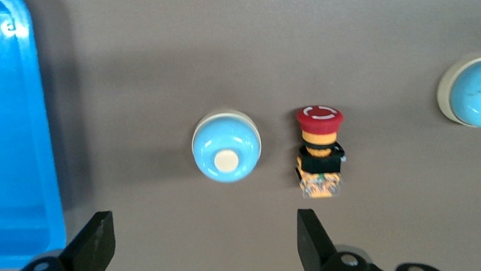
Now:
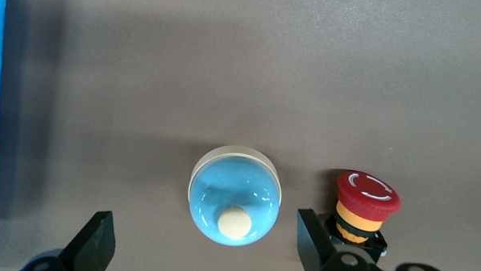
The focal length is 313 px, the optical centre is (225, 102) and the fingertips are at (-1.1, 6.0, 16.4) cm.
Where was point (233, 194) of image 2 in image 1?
[223, 142]
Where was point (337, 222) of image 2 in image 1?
[306, 146]
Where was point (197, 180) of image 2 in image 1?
[196, 139]
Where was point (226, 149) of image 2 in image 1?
[214, 114]
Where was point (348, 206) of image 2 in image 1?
[308, 130]
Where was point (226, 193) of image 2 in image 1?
[217, 142]
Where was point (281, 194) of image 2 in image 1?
[260, 136]
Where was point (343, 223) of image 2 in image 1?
[309, 145]
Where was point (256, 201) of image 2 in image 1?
[240, 143]
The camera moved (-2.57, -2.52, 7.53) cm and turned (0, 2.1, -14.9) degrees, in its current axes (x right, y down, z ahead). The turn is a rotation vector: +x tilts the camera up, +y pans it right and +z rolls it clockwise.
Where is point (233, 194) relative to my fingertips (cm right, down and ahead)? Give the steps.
In image 1: (223, 142)
Lens distortion: small
With the camera's turn undone = (223, 142) rotated by (0, -2.1, 14.9) degrees = (201, 139)
Parallax in y = 139 - 194 = -55 px
Pixels from centre = 139 - 102 = 37 px
Depth = (focal length * move down - pixels from centre * move ahead) / parallax = (313 * (-2.52) - 37 * 7.53) / (-55) = (-788.76 - 278.61) / (-55) = -1067.37 / (-55) = 19.4 cm
Right of the camera = (x - centre x) * depth / focal length = (233 - 225) * 19.4 / 313 = 0.5 cm
Down from the camera = (y - centre y) * depth / focal length = (194 - 102) * 19.4 / 313 = 5.7 cm
From the fingertips = (right, down, depth) - fingertips = (0.5, 5.7, 19.4) - (-1.1, 6.0, 16.4) = (1.6, -0.3, 3.0) cm
Is that point where the fingertips would close? no
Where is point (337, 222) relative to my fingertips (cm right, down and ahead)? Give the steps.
In image 1: (306, 146)
Lens distortion: small
With the camera's turn undone = (306, 146) rotated by (0, -2.1, 14.9) degrees = (280, 163)
Parallax in y = 163 - 222 = -59 px
Pixels from centre = 163 - 102 = 61 px
Depth = (focal length * move down - pixels from centre * move ahead) / parallax = (313 * (-2.52) - 61 * 7.53) / (-59) = (-788.76 - 459.33) / (-59) = -1248.09 / (-59) = 21.2 cm
Right of the camera = (x - centre x) * depth / focal length = (337 - 225) * 21.2 / 313 = 7.6 cm
Down from the camera = (y - centre y) * depth / focal length = (222 - 102) * 21.2 / 313 = 8.1 cm
From the fingertips = (right, down, depth) - fingertips = (7.6, 8.1, 21.2) - (-1.1, 6.0, 16.4) = (8.7, 2.1, 4.8) cm
Is that point where the fingertips would close? no
